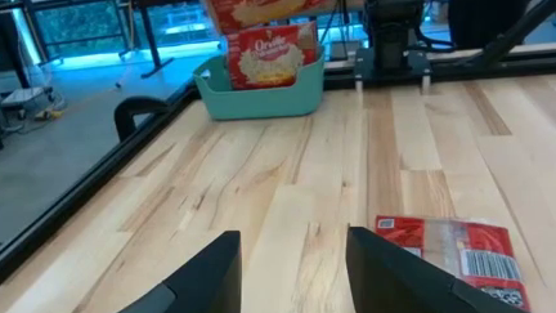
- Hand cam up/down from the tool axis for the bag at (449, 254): down
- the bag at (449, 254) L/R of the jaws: right
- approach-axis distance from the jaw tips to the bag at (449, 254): 0.172 m
